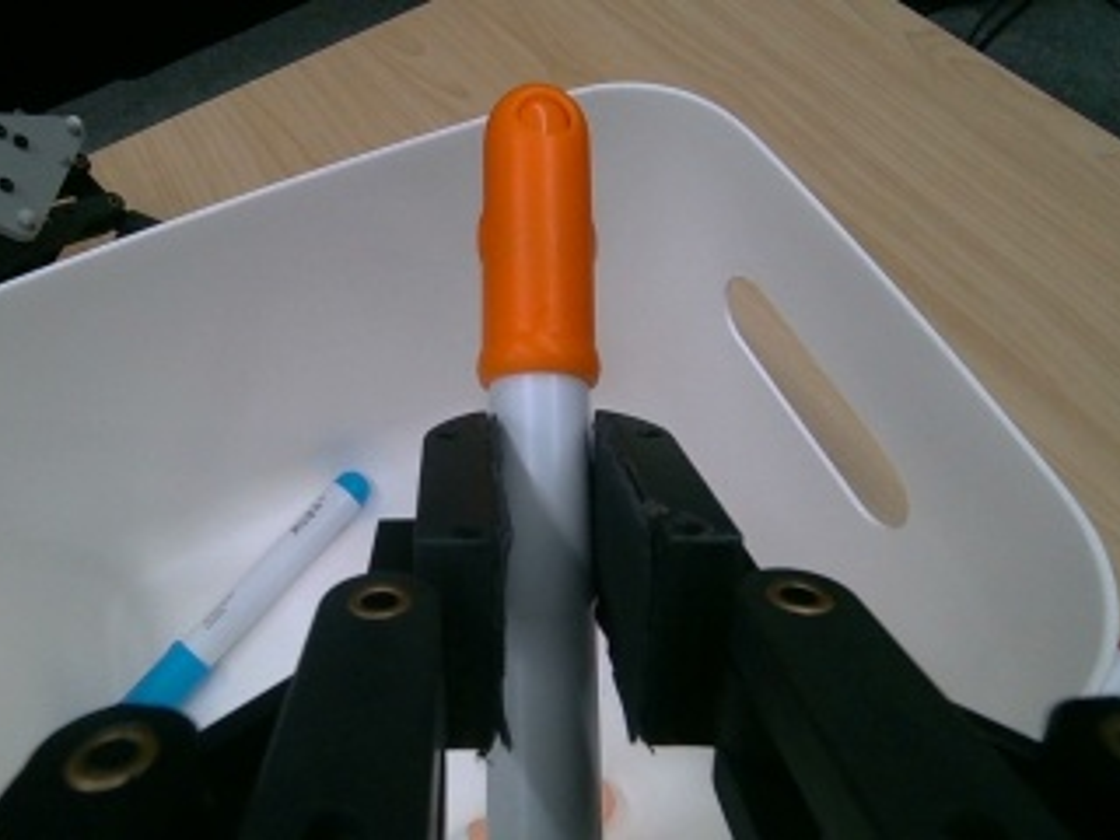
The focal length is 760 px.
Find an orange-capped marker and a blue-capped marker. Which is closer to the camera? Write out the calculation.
Orange-capped marker: at (533, 215), depth ~ 10.8 cm
Blue-capped marker: at (169, 684), depth ~ 26.3 cm
Compare the depths: 10.8 < 26.3
Answer: orange-capped marker
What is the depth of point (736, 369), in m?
0.225
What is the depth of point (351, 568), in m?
0.292
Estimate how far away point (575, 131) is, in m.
0.114
